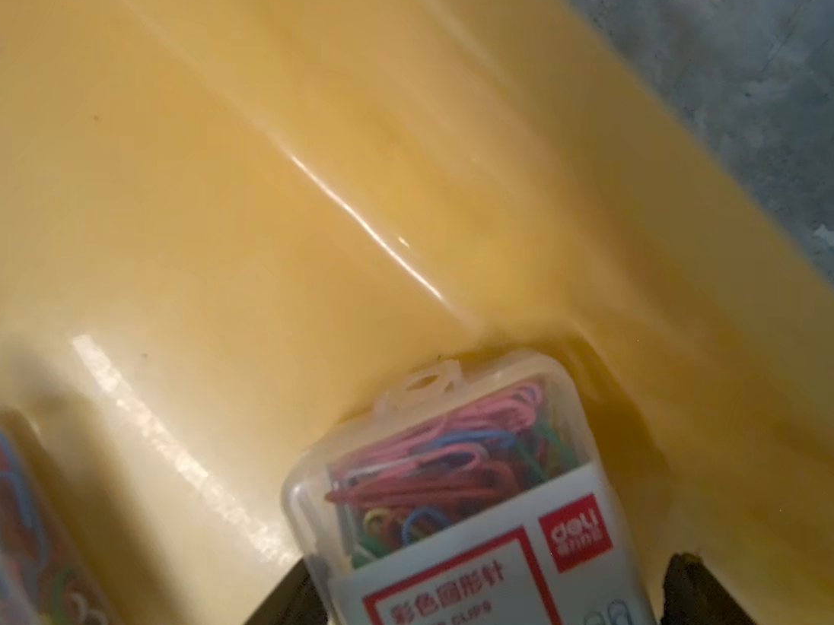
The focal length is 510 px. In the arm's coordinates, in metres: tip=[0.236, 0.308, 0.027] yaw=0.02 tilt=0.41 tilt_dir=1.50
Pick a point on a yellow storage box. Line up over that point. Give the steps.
Yellow storage box: at (218, 120)
Where the gripper would land: (489, 588)
Error right in the picture ≈ -0.052 m
Error up in the picture ≈ 0.082 m
Picture right, in the arm's axes = (cos(yaw), sin(yaw)) = (cos(0.02), sin(0.02)) = (1.000, 0.020)
Picture up, in the arm's axes = (-sin(yaw), cos(yaw)) = (-0.020, 1.000)
Move = error right × picture right + error up × picture up = -0.052 × (1.000, 0.020) + 0.082 × (-0.020, 1.000) = (-0.054, 0.081) m
Goal = tip + move = (0.236, 0.308) + (-0.054, 0.081) = (0.182, 0.389) m
Distance to move = √((-0.054)² + 0.081²) = 0.097 m
Lined up before moving (within 0.02 m)? 0.097 ≥ 0.02, so no
